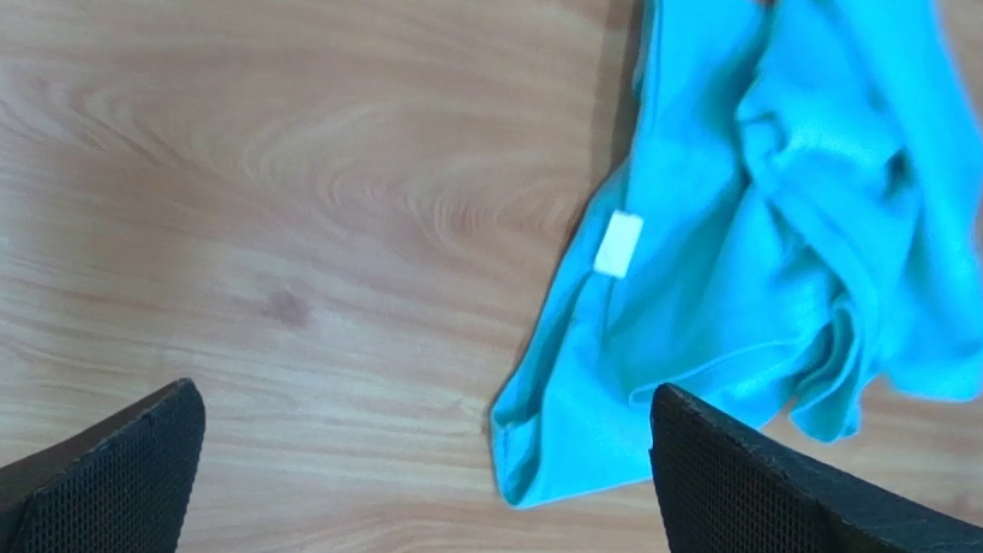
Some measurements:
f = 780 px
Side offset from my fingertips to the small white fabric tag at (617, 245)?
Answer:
Right: 8 cm.
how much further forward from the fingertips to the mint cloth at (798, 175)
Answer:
17 cm.
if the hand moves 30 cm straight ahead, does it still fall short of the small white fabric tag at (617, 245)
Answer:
Nope.
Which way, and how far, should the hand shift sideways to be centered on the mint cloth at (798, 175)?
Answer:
Right: 16 cm.
